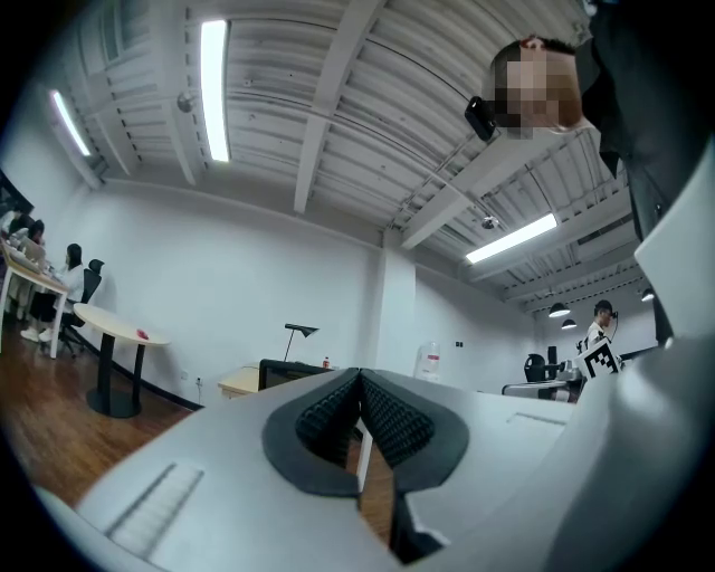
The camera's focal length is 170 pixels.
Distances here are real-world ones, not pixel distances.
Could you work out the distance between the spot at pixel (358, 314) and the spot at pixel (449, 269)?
2.20 m.
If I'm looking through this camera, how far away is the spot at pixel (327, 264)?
2.26 m.
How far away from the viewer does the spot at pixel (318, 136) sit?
1.20 m.
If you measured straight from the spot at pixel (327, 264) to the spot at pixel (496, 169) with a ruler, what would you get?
2.22 m.
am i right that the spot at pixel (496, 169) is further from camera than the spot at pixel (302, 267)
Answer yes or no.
No.
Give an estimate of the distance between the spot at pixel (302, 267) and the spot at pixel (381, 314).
1.18 m.
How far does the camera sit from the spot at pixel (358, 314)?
2.24 m.
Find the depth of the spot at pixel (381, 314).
2.09 m.
